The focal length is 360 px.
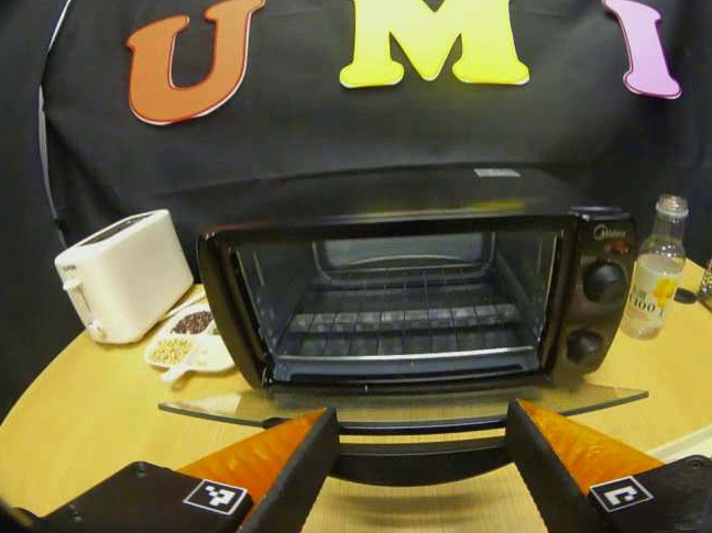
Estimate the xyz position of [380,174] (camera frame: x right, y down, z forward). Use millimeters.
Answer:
(35, -167, 542)

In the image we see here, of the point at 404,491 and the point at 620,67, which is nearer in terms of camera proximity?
the point at 404,491

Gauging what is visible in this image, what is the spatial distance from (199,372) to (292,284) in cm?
16.5

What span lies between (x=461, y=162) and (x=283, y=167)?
28.8 centimetres

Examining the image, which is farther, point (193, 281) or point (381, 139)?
point (193, 281)

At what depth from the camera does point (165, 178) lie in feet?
1.831

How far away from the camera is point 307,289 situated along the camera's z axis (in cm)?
39.3

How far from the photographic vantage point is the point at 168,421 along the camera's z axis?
292 mm

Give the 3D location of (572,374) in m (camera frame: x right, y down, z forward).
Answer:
(0.182, 0.108, 0.247)

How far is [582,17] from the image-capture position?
39.8 centimetres

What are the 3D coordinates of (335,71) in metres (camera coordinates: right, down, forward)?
(-0.050, -0.358, 0.495)

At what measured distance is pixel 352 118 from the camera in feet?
1.691

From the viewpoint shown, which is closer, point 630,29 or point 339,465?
point 339,465

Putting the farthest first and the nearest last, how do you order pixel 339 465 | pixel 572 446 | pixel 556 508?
pixel 339 465
pixel 572 446
pixel 556 508

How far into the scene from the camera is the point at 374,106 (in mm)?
507

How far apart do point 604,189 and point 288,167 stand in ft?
1.842

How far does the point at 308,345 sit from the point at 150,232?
12.87 inches

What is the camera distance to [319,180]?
1.796 feet

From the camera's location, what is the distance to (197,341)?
0.390 meters

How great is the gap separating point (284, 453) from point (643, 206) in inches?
29.07

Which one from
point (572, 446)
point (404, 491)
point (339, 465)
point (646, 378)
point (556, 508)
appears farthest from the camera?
point (646, 378)

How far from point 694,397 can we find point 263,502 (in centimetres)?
36.5

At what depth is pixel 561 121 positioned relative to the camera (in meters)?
0.479
